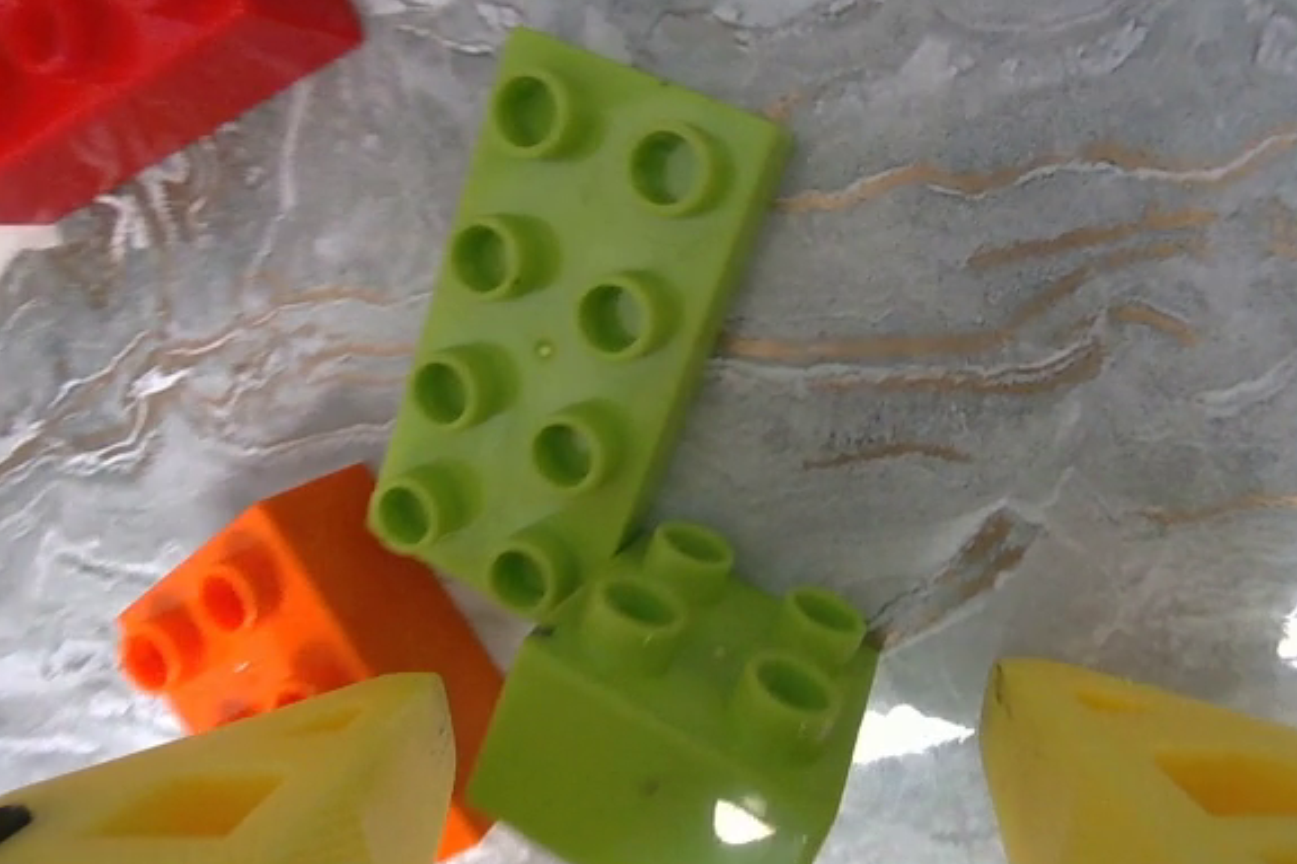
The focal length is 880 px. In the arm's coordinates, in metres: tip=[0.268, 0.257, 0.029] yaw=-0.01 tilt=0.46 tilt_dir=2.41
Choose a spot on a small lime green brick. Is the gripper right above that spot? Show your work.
Small lime green brick: at (680, 738)
Spot straight below the gripper: (716, 708)
Offset right in the image ≈ 0.002 m
Offset up in the image ≈ 0.006 m (as if seen from straight overhead; perspective puts the point's pixel below the landing spot)
Image right, in the arm's axes = (cos(yaw), sin(yaw)) = (cos(-0.01), sin(-0.01)) = (1.000, -0.010)
Image up, in the arm's axes = (-sin(yaw), cos(yaw)) = (0.010, 1.000)
Move = offset right × image right + offset up × image up = 0.002 × (1.000, -0.010) + 0.006 × (0.010, 1.000) = (0.002, 0.006) m
Goal = tip + move = (0.268, 0.257) + (0.002, 0.006) = (0.270, 0.263) m
Length of the move = √(0.002² + 0.006²) = 0.006 m
Lined up (within 0.02 m)? 0.006 < 0.02, so yes
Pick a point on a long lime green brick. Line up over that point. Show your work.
Long lime green brick: at (583, 353)
Spot straight below the gripper: (716, 708)
Offset right in the image ≈ -0.015 m
Offset up in the image ≈ 0.038 m
Image right, in the arm's axes = (cos(yaw), sin(yaw)) = (cos(-0.01), sin(-0.01)) = (1.000, -0.010)
Image up, in the arm's axes = (-sin(yaw), cos(yaw)) = (0.010, 1.000)
Move = offset right × image right + offset up × image up = -0.015 × (1.000, -0.010) + 0.038 × (0.010, 1.000) = (-0.015, 0.038) m
Goal = tip + move = (0.268, 0.257) + (-0.015, 0.038) = (0.253, 0.295) m
Length of the move = √((-0.015)² + 0.038²) = 0.041 m
Lined up before the move (within 0.02 m)? 0.041 ≥ 0.02, so no
